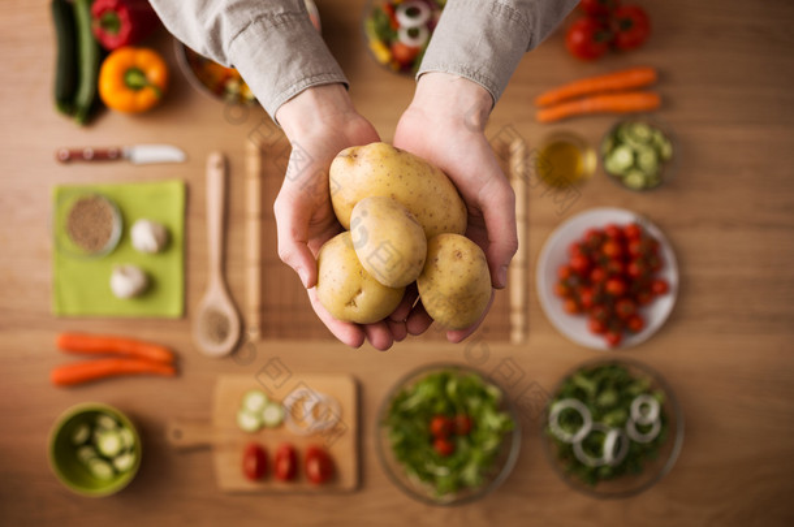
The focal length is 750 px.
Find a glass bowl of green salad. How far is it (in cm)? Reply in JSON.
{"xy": [447, 435], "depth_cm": 100.7}
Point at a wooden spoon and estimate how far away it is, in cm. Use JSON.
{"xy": [216, 296], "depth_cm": 102.7}
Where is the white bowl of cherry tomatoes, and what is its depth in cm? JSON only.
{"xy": [607, 279], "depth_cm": 100.3}
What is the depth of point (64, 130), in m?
1.059
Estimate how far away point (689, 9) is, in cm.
102.9
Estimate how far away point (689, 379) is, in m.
1.030
